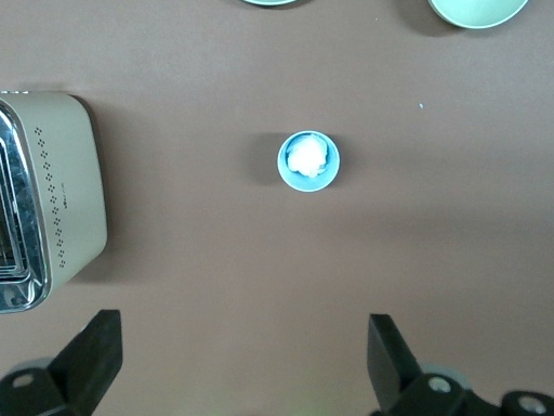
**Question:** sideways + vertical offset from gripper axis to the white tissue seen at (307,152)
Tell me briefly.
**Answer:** You'd move 5.7 cm to the right and 6.2 cm up.

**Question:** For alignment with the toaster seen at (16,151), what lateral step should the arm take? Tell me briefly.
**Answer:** Roughly 26.1 cm to the left.

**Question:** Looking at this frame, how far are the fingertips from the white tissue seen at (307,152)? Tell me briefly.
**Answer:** Around 40.8 cm, I'd say.

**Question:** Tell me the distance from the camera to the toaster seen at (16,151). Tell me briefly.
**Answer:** 44.2 cm.

